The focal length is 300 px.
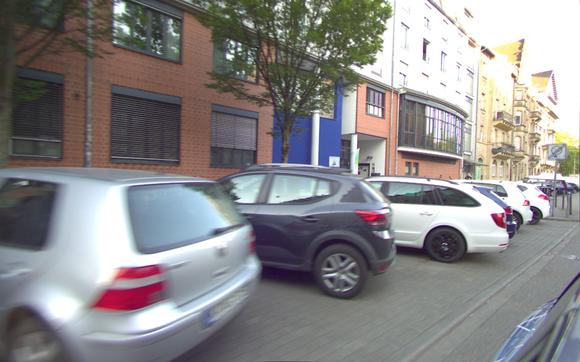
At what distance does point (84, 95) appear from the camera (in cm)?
948

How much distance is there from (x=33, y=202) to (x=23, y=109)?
9.07 meters

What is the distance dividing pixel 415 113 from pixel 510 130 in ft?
88.8

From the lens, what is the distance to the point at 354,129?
19.0 m

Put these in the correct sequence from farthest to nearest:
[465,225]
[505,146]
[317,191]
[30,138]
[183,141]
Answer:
[505,146] > [183,141] > [30,138] > [465,225] > [317,191]

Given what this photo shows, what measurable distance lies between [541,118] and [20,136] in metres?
67.9

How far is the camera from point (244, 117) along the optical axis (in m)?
13.5

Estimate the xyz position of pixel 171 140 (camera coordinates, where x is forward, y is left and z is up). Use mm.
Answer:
(11339, 4345, 1361)

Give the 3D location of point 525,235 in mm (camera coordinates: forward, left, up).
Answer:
(8223, -6567, -1531)

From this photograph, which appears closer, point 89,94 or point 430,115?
point 89,94

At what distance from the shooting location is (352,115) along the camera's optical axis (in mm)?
19145

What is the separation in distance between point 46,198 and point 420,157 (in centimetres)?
2586

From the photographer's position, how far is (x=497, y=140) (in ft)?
119

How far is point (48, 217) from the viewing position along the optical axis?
6.38 ft

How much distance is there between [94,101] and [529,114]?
199 ft

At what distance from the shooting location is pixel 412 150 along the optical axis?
23179 mm

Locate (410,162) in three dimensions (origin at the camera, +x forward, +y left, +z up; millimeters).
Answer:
(23784, -9858, 1143)

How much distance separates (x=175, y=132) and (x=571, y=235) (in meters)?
13.2

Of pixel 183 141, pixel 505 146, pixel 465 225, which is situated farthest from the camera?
pixel 505 146

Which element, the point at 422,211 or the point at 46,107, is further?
the point at 46,107

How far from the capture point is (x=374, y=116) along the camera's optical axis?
20.0 m

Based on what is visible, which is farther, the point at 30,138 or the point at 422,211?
the point at 30,138

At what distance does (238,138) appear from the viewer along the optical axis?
1329cm
